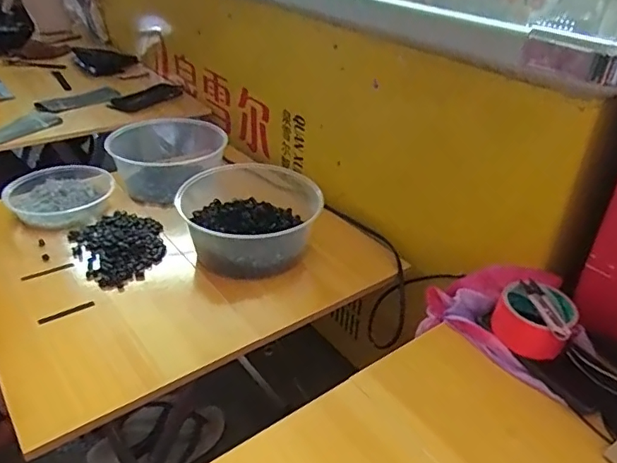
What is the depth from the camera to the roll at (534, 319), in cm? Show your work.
Edge pixels: (496, 301), (569, 338)
True span parallel to the image plane ≈ 9.9 cm
Span in the image = sqrt((569 - 496)^2 + (338 - 301)^2) = 82 px
Focal length ≈ 520 px
Depth = focal length * true span / span in the image = 520 * 9.9 / 82 = 62.8 cm
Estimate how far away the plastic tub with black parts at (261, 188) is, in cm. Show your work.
Edge pixels: (173, 203), (323, 203)
True span parallel to the image plane ≈ 25.1 cm
Span in the image = 323 - 173 = 150 px
Depth = focal length * true span / span in the image = 520 * 25.1 / 150 = 87.0 cm
